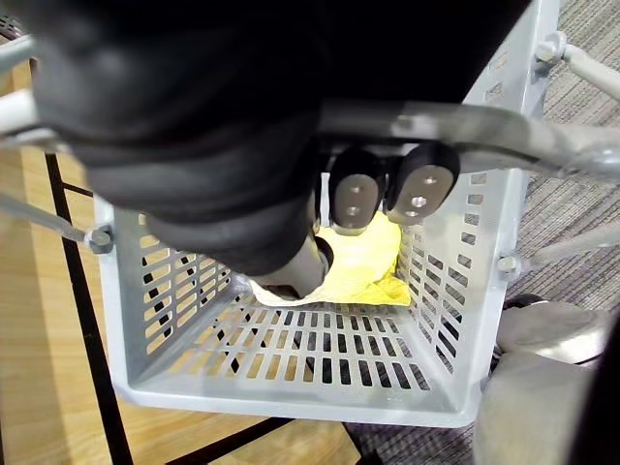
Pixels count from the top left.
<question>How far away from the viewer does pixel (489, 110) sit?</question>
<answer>6.6 cm</answer>
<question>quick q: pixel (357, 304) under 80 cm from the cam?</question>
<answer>yes</answer>
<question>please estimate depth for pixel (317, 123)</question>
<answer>6.4 cm</answer>
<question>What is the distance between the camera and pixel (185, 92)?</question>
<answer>4.3 cm</answer>
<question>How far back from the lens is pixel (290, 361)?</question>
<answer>29.0 cm</answer>
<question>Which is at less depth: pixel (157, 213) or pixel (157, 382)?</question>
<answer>pixel (157, 213)</answer>
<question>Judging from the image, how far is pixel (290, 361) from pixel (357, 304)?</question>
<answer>12.3 cm</answer>
